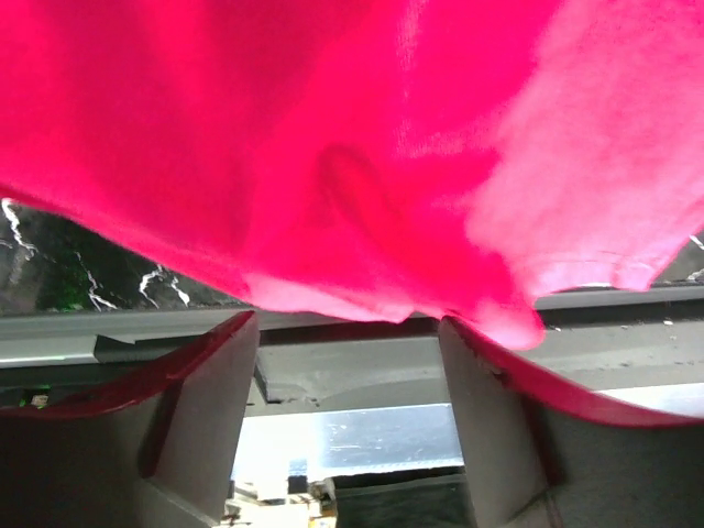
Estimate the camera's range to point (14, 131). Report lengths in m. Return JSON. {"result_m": 0.078}
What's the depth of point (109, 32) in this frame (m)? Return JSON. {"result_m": 0.071}
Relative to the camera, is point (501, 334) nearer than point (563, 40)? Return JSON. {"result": false}
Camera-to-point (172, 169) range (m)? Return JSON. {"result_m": 0.094}
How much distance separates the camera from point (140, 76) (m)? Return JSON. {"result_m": 0.079}
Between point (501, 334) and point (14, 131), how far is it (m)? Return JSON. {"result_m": 0.153}
